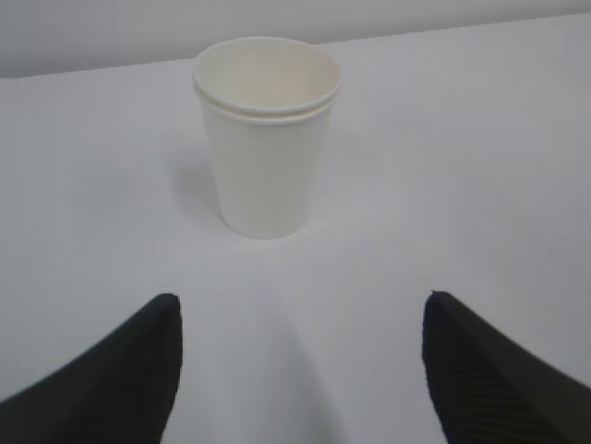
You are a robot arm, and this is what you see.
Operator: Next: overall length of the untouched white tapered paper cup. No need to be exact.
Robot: 10 centimetres
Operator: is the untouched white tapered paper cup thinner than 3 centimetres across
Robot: no
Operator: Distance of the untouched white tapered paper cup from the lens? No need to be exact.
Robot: 20 centimetres
